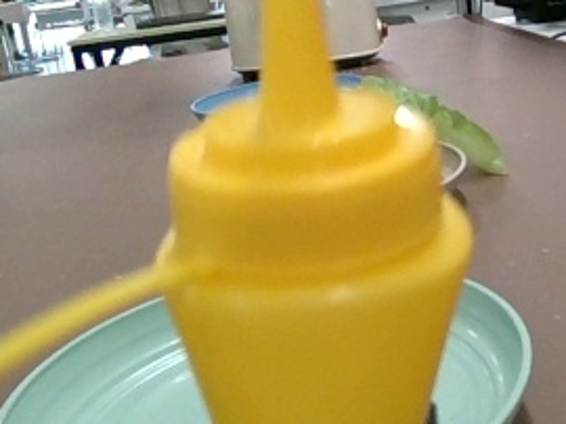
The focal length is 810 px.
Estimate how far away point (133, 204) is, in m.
0.639
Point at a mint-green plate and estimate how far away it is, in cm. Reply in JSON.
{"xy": [105, 422], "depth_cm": 31.3}
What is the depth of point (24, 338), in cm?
41.4
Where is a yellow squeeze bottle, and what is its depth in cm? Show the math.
Pixel: (315, 255)
Endpoints: (179, 324), (468, 223)
Span in pixels = sqrt((468 - 179)**2 + (324 - 223)**2) = 306 px
Physical span ~ 3.8 cm
Depth = focal length * physical span / span in pixels = 810 * 3.8 / 306 = 10.1 cm
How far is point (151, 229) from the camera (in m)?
0.573
